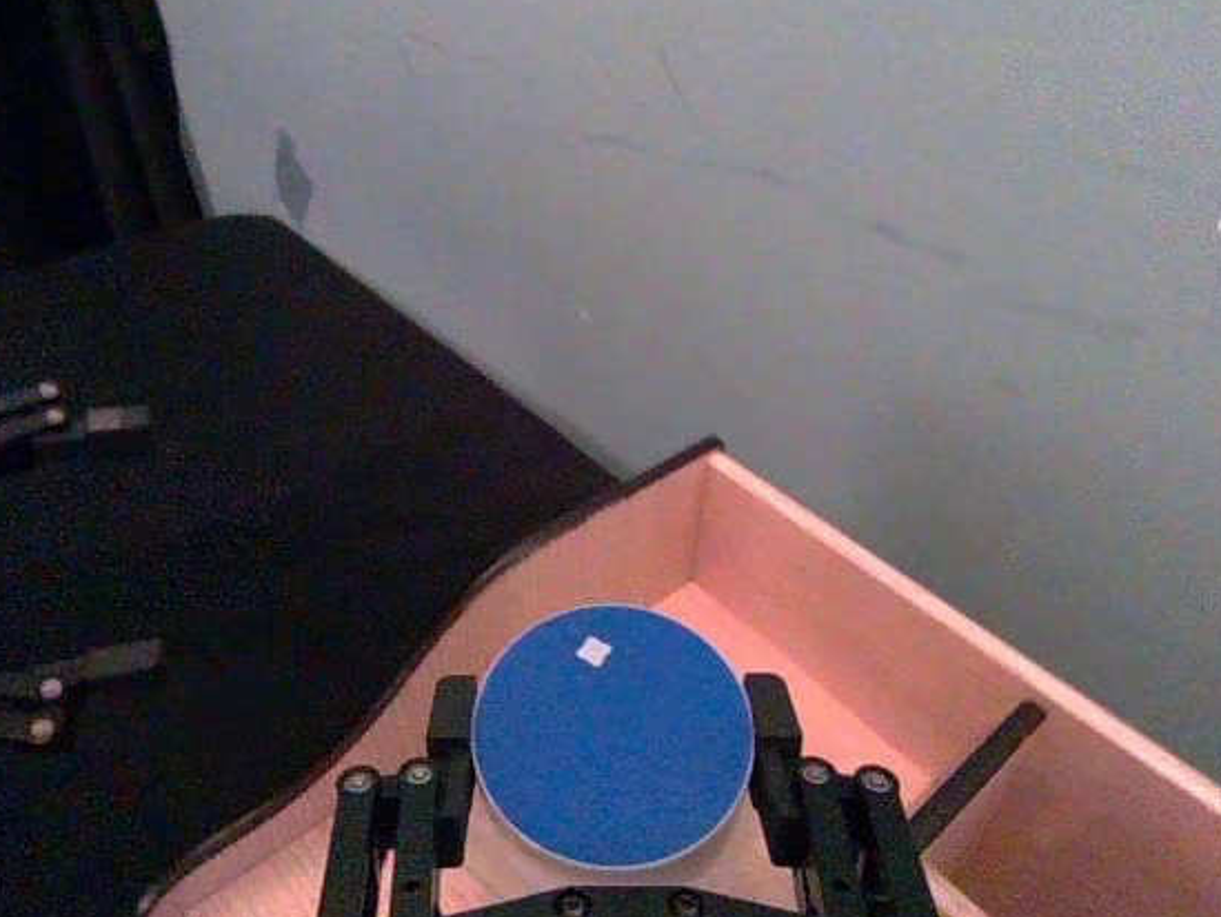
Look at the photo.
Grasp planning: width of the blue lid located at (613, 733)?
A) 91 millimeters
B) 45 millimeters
B
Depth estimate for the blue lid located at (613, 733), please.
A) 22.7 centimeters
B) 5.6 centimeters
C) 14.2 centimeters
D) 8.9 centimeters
C
